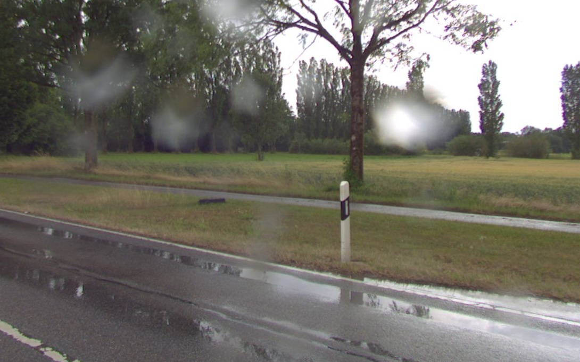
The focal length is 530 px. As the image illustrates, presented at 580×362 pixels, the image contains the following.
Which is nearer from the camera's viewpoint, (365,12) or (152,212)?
(152,212)

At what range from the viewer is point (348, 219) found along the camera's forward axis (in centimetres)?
1179

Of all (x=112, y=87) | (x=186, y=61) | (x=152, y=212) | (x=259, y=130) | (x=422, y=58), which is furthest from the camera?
(x=259, y=130)

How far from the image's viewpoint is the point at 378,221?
11597mm

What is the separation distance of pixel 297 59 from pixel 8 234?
21.3 metres

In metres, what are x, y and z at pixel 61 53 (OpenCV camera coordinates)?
(-11.08, -5.95, 24.29)

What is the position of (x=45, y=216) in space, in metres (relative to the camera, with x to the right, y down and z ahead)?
(-5.09, 0.73, 10.67)

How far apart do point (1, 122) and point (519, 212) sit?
28437 mm

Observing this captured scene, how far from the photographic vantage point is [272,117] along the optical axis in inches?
2363

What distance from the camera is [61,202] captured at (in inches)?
553

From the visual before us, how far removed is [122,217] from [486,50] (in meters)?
14.1

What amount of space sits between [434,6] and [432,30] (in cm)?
221

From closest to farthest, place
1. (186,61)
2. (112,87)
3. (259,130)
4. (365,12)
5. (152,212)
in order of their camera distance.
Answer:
(152,212) < (186,61) < (365,12) < (112,87) < (259,130)

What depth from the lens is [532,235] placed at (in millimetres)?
10325

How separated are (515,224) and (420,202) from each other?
3.95 meters

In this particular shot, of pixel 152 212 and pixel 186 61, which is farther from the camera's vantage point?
pixel 186 61

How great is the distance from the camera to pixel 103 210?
12.6 metres

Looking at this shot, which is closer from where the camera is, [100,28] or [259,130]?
[100,28]

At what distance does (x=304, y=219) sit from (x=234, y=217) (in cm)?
153

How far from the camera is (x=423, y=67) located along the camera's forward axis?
21808 millimetres

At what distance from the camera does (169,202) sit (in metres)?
13.8

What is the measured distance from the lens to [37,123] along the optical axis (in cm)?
6551

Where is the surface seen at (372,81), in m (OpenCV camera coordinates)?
(3.40, -4.03, 22.33)
